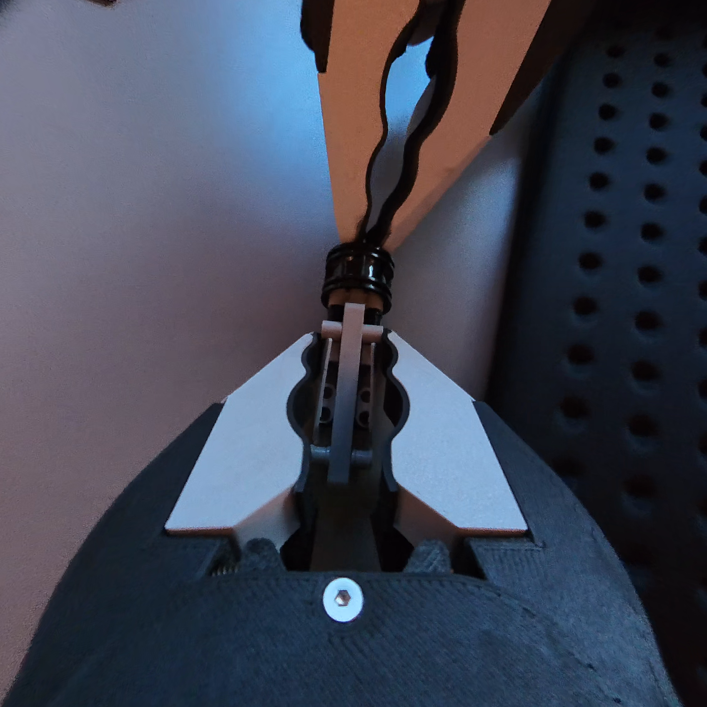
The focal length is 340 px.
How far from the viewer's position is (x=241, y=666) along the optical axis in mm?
42

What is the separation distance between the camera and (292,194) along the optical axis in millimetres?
183

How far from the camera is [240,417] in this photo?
0.293 ft

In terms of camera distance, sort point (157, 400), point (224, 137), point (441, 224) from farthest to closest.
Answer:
1. point (224, 137)
2. point (441, 224)
3. point (157, 400)

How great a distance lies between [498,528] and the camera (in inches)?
2.44

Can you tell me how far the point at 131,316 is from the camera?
0.532 ft

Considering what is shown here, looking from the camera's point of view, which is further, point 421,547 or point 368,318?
point 368,318

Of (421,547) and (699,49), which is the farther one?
(699,49)

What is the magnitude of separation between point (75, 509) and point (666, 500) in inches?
8.73

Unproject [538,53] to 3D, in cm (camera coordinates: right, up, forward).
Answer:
(5.9, 9.5, 11.0)

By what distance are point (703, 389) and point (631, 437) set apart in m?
0.035

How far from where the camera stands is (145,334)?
15.9 cm

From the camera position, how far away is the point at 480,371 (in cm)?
15.0

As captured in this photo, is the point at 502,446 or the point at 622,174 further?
the point at 622,174

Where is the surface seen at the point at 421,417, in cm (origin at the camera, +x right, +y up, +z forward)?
(1.8, -1.7, 8.8)

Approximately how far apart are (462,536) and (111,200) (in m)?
0.226

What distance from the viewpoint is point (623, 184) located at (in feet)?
0.507

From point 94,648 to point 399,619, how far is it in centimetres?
4.4

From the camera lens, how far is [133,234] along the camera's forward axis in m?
0.177

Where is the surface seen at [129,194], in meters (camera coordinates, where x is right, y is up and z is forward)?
(-0.121, 0.085, 0.185)

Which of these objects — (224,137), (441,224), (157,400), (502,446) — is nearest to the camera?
(502,446)

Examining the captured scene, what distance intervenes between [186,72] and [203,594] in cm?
27.8

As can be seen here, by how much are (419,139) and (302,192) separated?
8.1 cm
